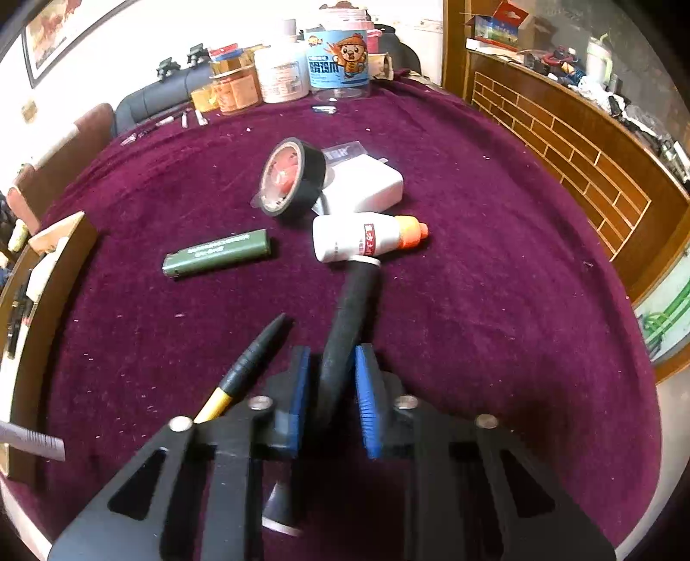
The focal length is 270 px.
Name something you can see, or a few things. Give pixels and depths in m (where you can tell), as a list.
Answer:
- white adapter (367, 186): 0.168 m
- yellow-black pen (246, 371): 0.123 m
- black tape roll (293, 177): 0.167 m
- wooden cabinet (582, 164)
- green lighter (218, 255): 0.162 m
- black marker (349, 311): 0.132 m

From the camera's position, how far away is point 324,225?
0.148 meters

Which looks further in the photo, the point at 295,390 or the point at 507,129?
the point at 507,129

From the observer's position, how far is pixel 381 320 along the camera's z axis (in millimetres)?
140

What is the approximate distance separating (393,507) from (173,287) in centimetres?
18.9

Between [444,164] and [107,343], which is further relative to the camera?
[444,164]

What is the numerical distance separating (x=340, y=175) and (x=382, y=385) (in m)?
0.140

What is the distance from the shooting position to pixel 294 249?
0.175 meters

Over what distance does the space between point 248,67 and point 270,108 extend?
10.3 centimetres

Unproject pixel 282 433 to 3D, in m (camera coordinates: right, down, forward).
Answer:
(-0.014, 0.043, 0.067)

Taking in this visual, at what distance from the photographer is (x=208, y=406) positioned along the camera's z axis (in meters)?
0.112

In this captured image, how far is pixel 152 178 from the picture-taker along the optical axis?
0.276 m

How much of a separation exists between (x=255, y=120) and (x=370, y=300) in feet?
1.132

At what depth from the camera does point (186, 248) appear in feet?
0.561

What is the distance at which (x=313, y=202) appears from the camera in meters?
0.166

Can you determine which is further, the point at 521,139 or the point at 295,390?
the point at 521,139

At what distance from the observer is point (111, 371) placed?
129 mm

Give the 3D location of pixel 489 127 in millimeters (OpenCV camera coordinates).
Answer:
(187, -184, 233)
